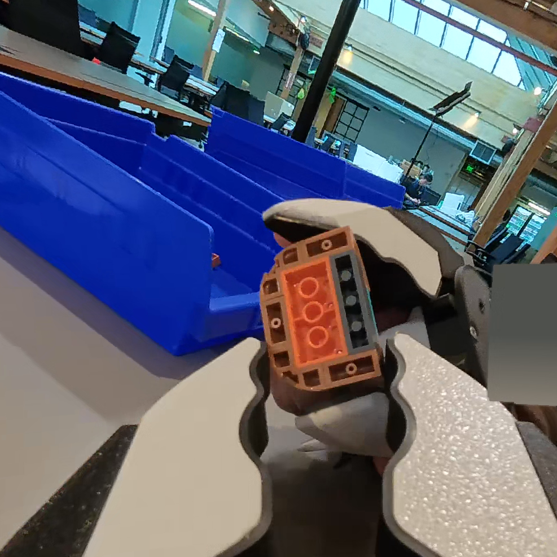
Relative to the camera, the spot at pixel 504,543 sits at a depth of 6 centimetres.
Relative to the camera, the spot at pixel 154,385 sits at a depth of 30 centimetres.
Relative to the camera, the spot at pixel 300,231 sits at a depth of 15 centimetres.
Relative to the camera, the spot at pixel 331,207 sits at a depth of 16 centimetres.
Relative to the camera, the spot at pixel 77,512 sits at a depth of 7 centimetres.
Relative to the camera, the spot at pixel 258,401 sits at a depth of 10 centimetres.
